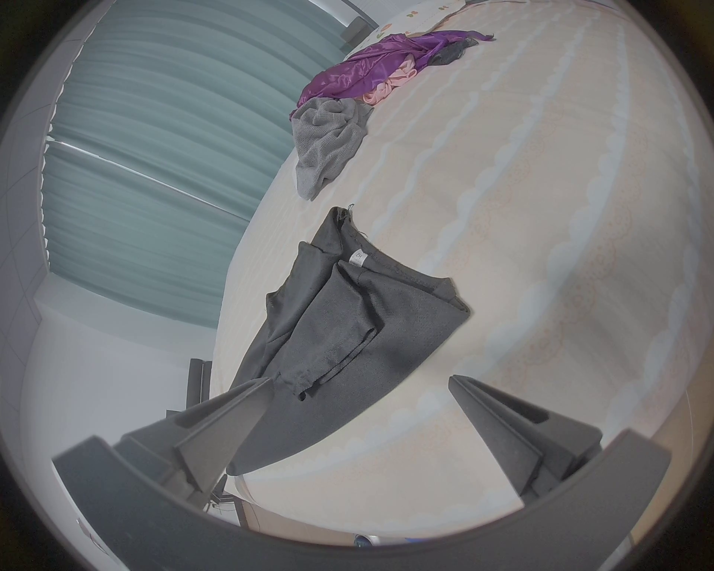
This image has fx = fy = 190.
Between the spot at x=342, y=348 and the spot at x=287, y=168, the lens is nearest to the spot at x=342, y=348.
Along the camera's viewing axis, the spot at x=370, y=145 is 26.8 centimeters out.
The image puts the spot at x=366, y=232 at a depth of 21.1 centimeters.
A straight line from the spot at x=370, y=145 to the spot at x=224, y=321 would be 90.6 centimeters long.
Compared with the spot at x=315, y=263, the spot at x=192, y=304 is farther from the lens by 158.5 centimeters.
Seen from the camera, the spot at x=224, y=321 lies at a depth of 78.0 centimeters.
